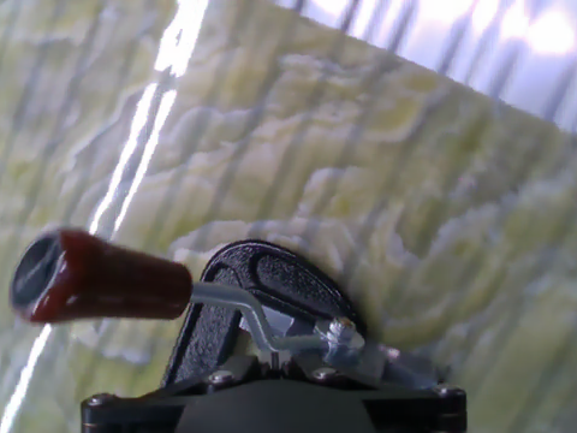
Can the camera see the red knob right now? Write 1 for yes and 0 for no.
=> 1
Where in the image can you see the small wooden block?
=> I can't tell, because I don't see any small wooden block.
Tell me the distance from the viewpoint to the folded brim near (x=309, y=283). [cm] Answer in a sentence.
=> No folded brim in view, so I can't say.
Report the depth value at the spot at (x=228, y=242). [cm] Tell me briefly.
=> Roughly 44.4 cm from the viewpoint.
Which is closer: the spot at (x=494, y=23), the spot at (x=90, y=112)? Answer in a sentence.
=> Pretty sure it's the spot at (x=494, y=23).
